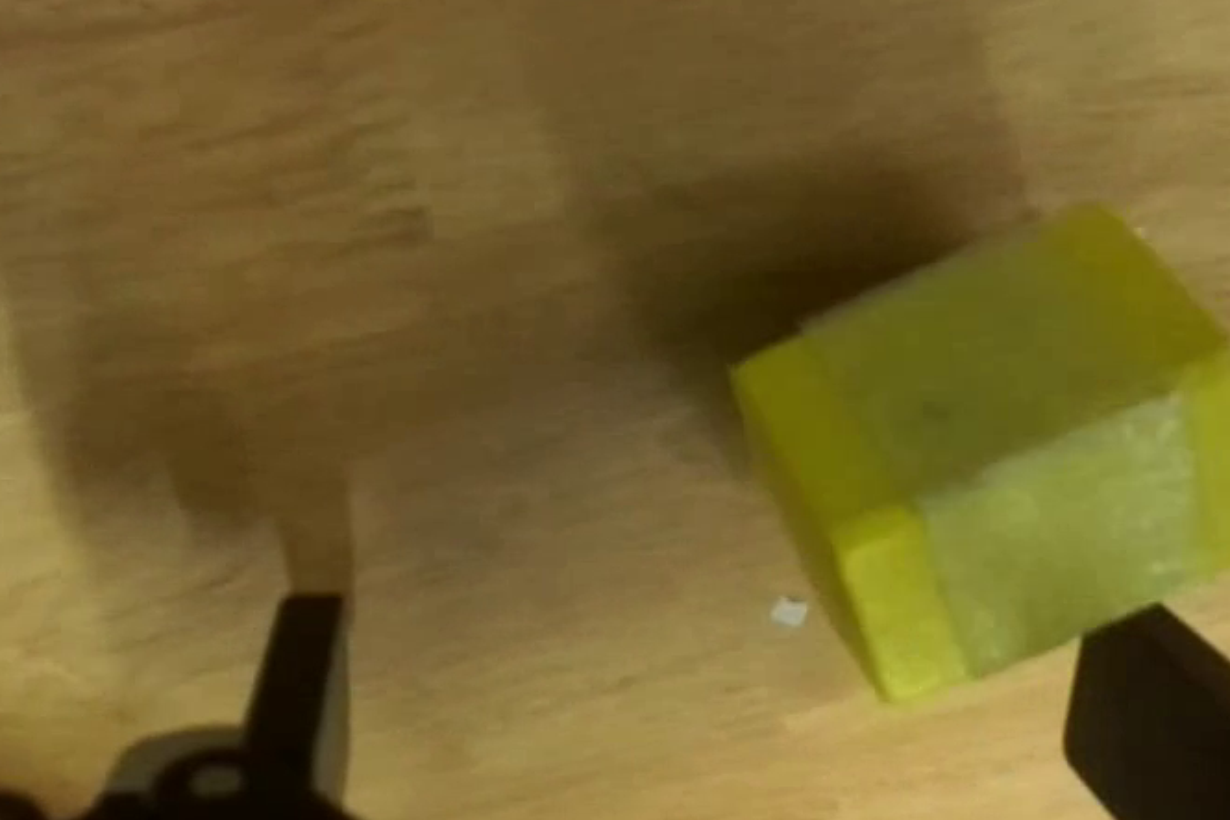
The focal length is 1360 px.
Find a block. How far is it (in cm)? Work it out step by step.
Location: (1003, 448)
Edges: (936, 263), (1098, 627)
Span in the image = √((1098 − 936)² + (627 − 263)²) = 398 px
Physical span ≈ 3.9 cm
Distance = focal length × physical span / span in the image = 1360 × 3.9 / 398 = 13.3 cm
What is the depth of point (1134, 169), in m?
0.15
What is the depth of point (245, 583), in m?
0.17
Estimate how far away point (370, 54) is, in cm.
14.0
